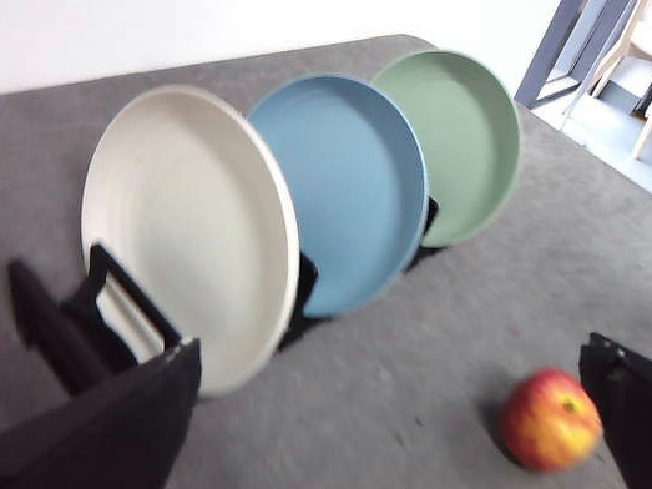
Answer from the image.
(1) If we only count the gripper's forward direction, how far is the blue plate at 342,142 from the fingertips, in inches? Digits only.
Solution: 14.6
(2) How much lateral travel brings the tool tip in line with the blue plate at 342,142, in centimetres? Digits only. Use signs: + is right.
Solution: -4.5
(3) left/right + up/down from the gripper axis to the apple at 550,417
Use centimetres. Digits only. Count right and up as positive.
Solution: 11.8, -20.5
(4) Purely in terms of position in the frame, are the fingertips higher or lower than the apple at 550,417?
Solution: higher
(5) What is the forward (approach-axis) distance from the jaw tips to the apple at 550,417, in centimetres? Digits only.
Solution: 24.1
